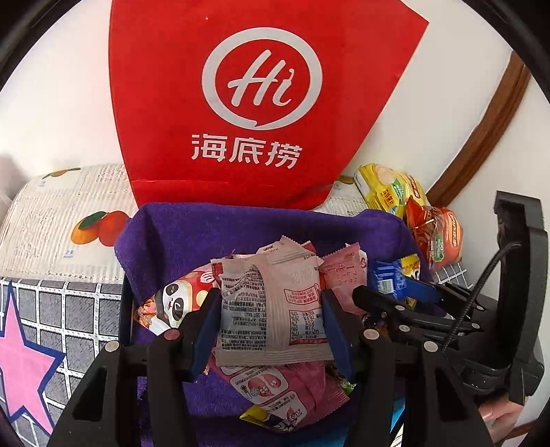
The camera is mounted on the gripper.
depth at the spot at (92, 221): 18 centimeters.
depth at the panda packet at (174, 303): 12 centimeters.
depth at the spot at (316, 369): 10 centimeters.
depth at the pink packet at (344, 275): 19 centimeters.
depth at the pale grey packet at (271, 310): 10 centimeters.
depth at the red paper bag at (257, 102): 14 centimeters.
